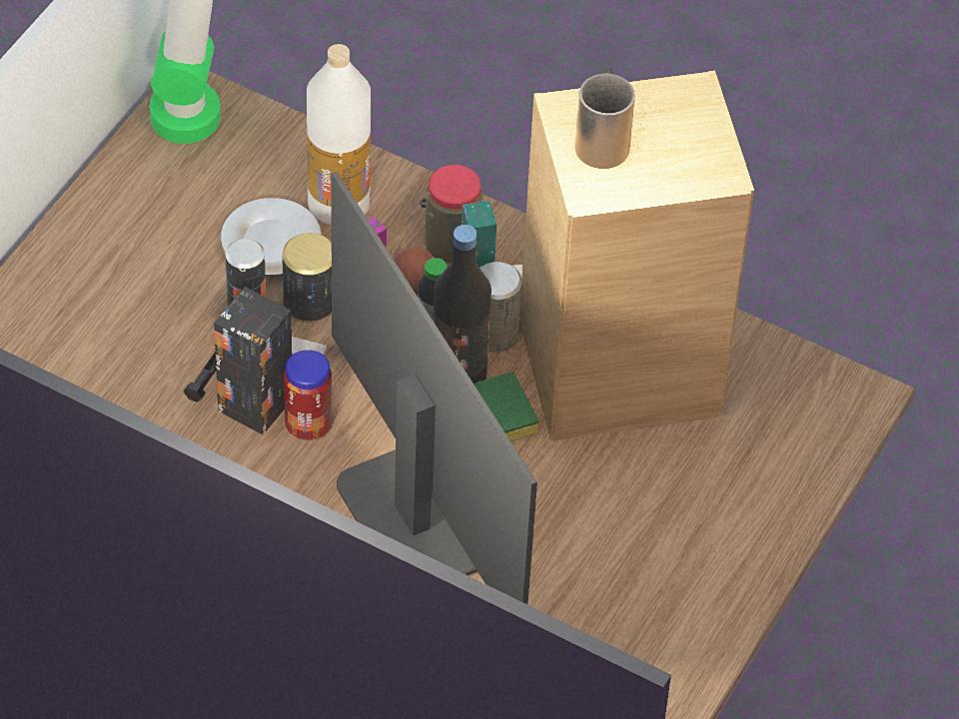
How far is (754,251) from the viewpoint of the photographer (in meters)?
5.630

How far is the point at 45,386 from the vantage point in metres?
4.133

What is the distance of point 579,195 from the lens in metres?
4.221

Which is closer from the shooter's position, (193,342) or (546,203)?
(546,203)

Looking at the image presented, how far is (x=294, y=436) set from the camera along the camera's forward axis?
4.556 metres

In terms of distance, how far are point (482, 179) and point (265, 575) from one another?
1.648 meters

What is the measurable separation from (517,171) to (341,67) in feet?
3.875

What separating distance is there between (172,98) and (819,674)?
1.312 meters

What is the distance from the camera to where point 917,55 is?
19.405ft

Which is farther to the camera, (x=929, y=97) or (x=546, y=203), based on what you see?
(x=929, y=97)

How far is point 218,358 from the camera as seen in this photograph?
4.481m

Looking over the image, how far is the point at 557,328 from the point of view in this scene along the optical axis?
14.397 feet

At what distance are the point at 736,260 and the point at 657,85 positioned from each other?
24.6 centimetres

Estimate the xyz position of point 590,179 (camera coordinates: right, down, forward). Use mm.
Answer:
(139, -226, 4238)

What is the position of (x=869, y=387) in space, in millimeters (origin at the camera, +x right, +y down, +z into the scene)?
(534, 39, 4638)

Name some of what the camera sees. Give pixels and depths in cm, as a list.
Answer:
- can [308, 277]: 459.7 cm

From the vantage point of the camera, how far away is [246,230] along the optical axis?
15.648ft

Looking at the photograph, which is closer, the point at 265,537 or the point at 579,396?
the point at 265,537
